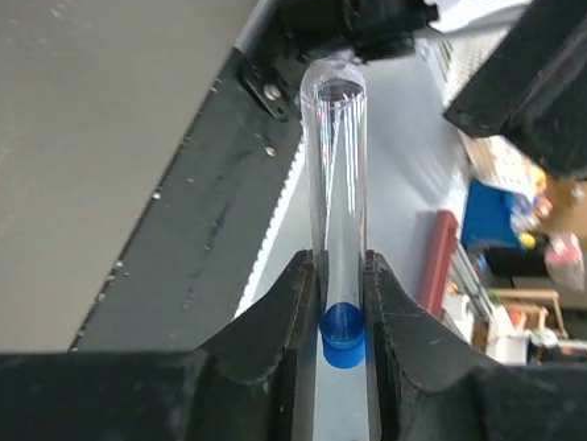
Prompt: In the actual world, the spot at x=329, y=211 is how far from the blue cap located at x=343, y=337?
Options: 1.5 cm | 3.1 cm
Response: 3.1 cm

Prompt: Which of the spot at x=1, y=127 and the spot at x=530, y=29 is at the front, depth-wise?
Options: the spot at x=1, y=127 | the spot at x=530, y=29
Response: the spot at x=530, y=29

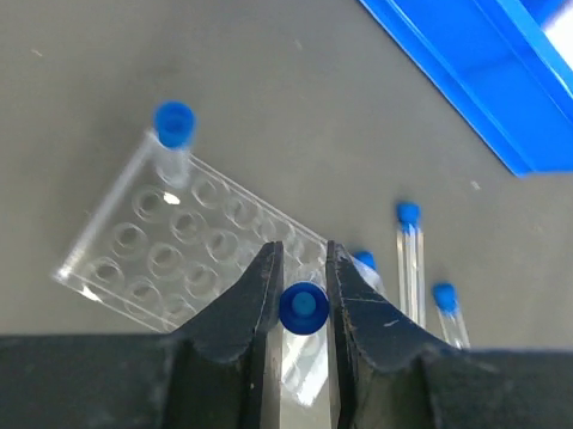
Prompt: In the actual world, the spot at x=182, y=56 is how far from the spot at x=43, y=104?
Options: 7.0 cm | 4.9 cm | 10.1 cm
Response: 7.0 cm

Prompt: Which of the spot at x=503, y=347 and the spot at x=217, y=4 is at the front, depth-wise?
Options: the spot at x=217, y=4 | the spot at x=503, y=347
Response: the spot at x=503, y=347

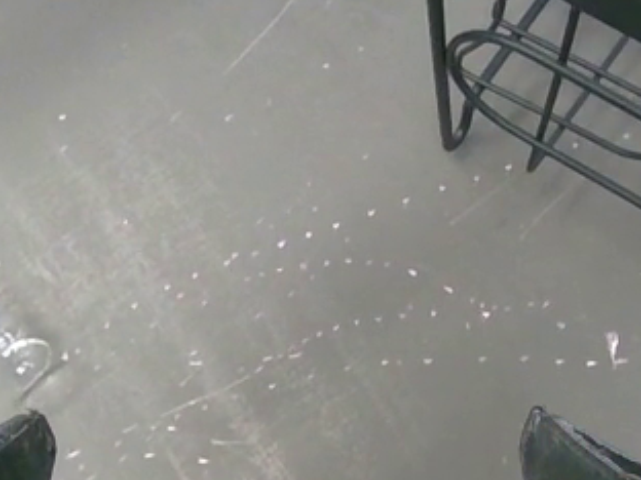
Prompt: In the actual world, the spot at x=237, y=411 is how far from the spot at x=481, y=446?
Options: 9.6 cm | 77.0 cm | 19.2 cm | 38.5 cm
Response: 9.6 cm

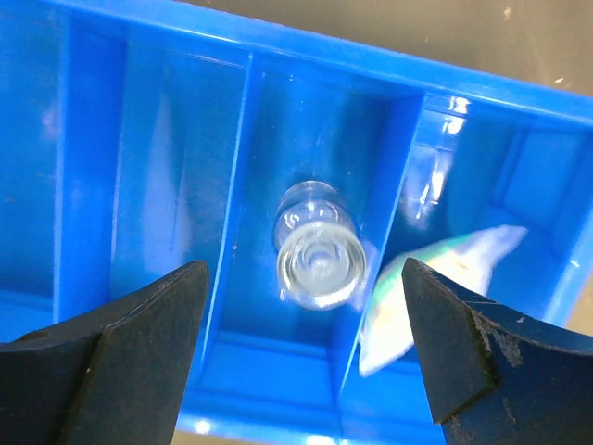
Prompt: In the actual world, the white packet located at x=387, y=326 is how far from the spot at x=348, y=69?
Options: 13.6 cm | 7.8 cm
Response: 13.6 cm

